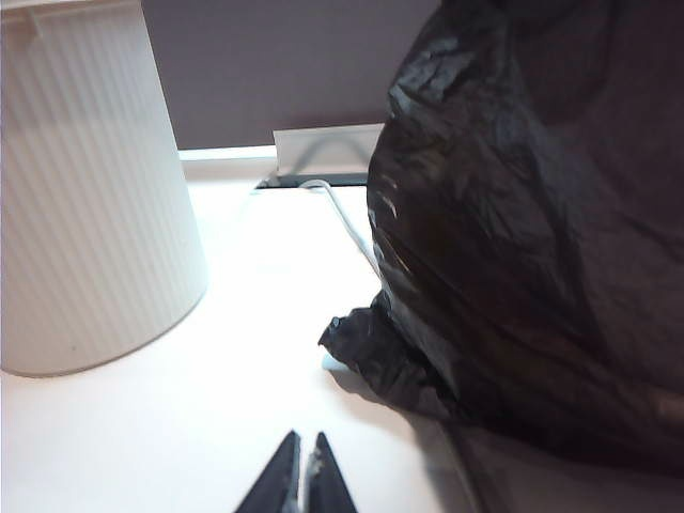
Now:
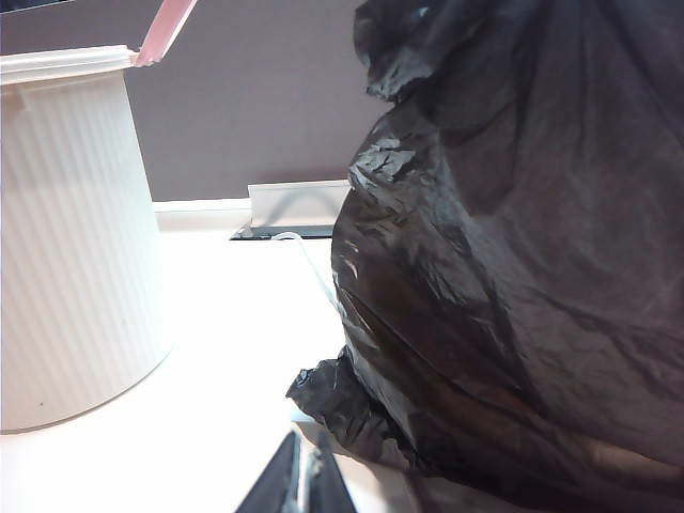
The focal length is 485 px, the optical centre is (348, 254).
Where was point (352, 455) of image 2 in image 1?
[386, 404]
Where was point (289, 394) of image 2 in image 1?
[321, 342]
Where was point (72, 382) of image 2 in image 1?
[102, 326]
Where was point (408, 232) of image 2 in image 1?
[457, 162]
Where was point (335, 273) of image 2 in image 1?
[371, 211]
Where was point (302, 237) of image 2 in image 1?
[331, 185]
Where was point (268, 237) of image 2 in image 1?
[295, 186]
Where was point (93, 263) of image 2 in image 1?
[118, 205]
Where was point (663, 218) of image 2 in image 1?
out of view
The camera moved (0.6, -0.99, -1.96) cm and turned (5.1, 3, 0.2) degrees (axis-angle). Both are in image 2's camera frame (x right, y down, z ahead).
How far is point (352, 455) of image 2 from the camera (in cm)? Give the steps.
In image 1: (386, 404)
Lens distortion: small
With the camera's turn undone = (386, 404) rotated by (-5.1, -3, -0.2) degrees = (362, 452)
Parallax in x = 362 - 352 = 10 px
Pixels from centre = 362 - 348 = 14 px
Depth = (focal length * move right - pixels from centre * move ahead) / parallax = (485 * 0.6 - 14 * (-1.96)) / 10 = (291 - (-27.44)) / 10 = 318.44 / 10 = 31.8 cm
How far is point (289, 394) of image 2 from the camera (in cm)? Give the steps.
In image 1: (321, 342)
Lens distortion: small
With the camera's turn undone = (321, 342) rotated by (-5.1, -3, -0.2) degrees = (295, 388)
Parallax in x = 295 - 289 = 6 px, too small to triangulate
Depth by eye: about 33.9 cm
